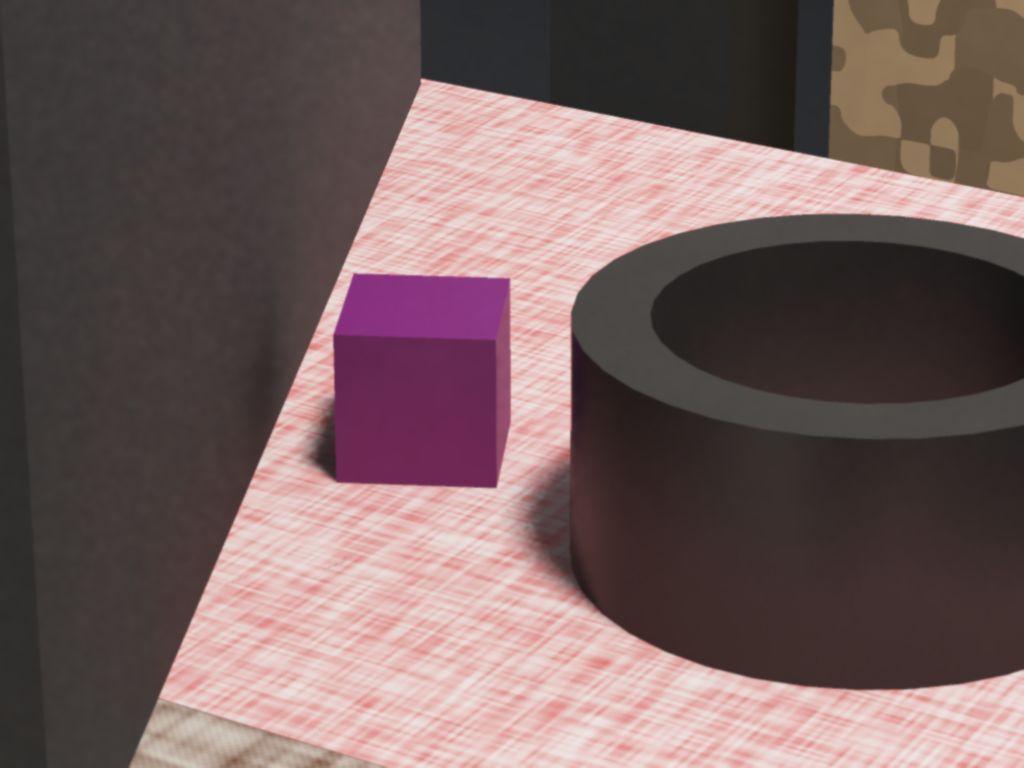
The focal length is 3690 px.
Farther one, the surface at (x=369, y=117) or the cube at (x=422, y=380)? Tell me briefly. The surface at (x=369, y=117), it's more distant.
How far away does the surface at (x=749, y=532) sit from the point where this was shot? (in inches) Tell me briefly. The camera is 24.9 in from the surface at (x=749, y=532).
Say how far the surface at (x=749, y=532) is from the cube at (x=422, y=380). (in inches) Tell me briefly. ~3.8 in
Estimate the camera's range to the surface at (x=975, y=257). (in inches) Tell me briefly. 27.4 in or so.
